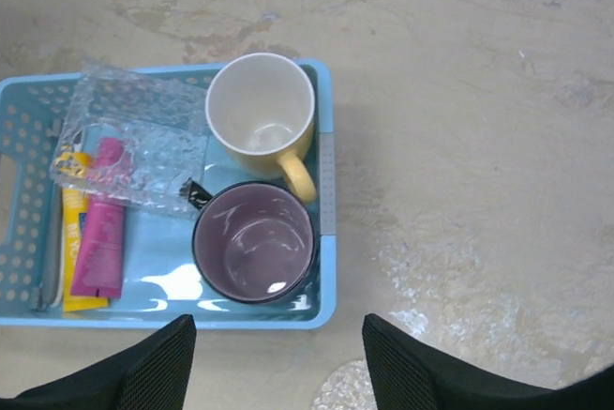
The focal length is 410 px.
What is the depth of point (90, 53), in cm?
45.3
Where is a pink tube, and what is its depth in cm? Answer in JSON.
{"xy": [100, 255], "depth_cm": 36.5}
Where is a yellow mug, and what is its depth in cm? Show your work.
Position in the image: (260, 93)
Opposite edges: (211, 128), (313, 127)
Apparent span = √((313 − 211)² + (128 − 127)²) = 102 px
Real span ≈ 7.5 cm
Depth = focal length × real span ÷ apparent span = 410 × 7.5 ÷ 102 = 30.1 cm
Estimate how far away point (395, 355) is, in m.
0.103
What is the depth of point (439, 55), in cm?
40.5
